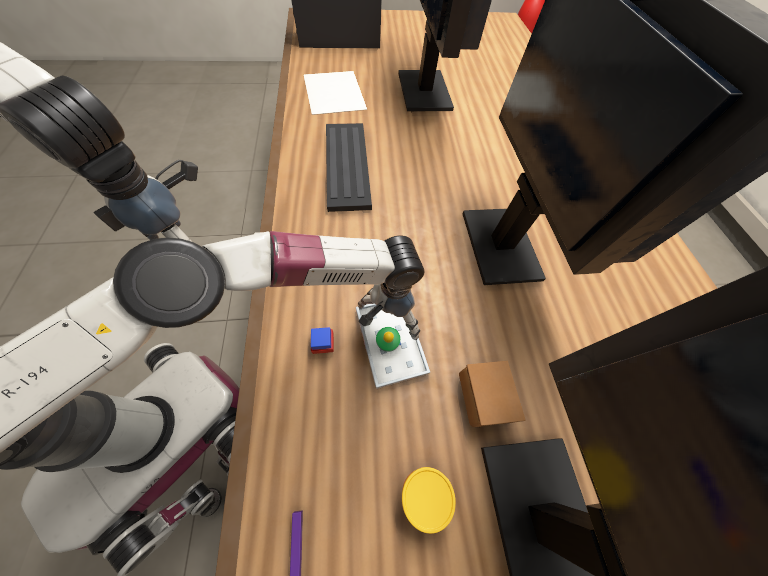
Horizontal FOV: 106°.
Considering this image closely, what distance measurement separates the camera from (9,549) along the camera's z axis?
110.9 cm

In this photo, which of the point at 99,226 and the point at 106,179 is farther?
the point at 99,226

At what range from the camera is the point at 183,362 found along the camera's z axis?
3.058ft

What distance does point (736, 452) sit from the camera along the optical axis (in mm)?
233

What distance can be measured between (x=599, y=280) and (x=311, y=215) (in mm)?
939

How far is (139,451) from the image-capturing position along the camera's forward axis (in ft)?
2.490

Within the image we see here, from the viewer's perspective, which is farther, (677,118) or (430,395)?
(430,395)

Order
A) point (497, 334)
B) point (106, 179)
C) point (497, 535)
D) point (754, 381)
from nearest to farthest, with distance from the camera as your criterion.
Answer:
point (754, 381), point (106, 179), point (497, 535), point (497, 334)

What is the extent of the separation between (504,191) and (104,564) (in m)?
2.070

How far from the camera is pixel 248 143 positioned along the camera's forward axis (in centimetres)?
229.4

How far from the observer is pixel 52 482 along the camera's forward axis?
768 millimetres

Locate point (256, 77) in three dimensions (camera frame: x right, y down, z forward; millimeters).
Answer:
(-1217, -2009, 2750)

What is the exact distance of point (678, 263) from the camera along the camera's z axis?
3.086 feet

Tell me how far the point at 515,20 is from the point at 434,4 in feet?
4.153

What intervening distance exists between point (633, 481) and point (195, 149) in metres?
2.886

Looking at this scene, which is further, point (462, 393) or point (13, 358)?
point (462, 393)

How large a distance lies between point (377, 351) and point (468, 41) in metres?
1.049

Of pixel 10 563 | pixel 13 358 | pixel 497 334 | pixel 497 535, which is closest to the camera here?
pixel 13 358

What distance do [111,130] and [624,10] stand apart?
70.9 cm

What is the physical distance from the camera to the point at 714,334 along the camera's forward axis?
0.242 meters

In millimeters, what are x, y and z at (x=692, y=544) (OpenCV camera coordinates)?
(288, 240, 269)

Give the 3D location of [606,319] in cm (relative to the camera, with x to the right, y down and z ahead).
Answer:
(64.2, 9.1, 83.1)

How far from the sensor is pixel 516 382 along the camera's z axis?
733 mm
